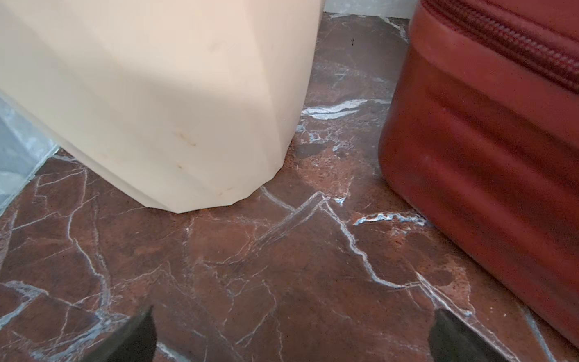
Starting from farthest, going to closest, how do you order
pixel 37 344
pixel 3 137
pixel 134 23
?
pixel 3 137 → pixel 37 344 → pixel 134 23

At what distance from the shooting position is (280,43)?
0.371 ft

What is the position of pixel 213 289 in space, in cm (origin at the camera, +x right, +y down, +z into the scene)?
(-4.5, 6.1, 16.9)

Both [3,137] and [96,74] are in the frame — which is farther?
[3,137]

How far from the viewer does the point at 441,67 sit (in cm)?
11.5

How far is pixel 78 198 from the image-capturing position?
20.5 centimetres

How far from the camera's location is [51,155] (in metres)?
0.228

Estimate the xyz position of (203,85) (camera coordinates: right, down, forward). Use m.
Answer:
(-0.032, -0.034, 0.103)

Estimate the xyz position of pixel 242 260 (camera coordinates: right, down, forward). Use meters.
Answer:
(-0.030, 0.047, 0.179)

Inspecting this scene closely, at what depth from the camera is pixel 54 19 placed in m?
0.073

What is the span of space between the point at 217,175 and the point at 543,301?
0.610ft

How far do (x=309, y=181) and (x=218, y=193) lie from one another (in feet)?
0.228

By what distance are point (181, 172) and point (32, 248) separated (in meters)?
0.126

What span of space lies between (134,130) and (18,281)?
141 mm

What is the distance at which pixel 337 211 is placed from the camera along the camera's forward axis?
198 millimetres

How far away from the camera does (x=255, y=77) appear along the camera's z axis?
0.377ft

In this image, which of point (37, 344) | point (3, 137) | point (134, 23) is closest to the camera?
point (134, 23)

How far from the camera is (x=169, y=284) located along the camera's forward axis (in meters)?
0.171

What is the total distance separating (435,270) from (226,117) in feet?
0.503

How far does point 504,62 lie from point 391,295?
127 millimetres

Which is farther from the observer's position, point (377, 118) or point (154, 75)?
point (377, 118)

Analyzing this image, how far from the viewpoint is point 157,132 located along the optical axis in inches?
4.58
